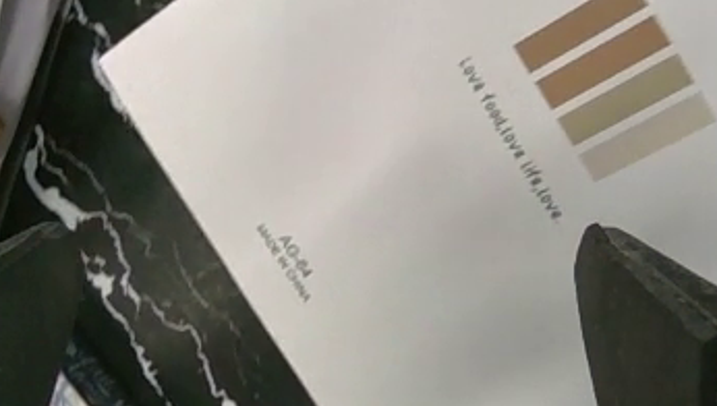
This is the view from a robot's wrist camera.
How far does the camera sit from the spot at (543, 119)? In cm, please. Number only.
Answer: 21.3
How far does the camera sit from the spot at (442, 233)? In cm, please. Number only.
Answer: 23.2
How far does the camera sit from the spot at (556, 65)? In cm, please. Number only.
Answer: 20.8
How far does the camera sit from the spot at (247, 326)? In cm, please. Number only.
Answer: 32.8
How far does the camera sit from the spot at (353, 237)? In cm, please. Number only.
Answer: 24.1
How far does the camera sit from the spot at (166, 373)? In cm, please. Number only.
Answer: 34.7
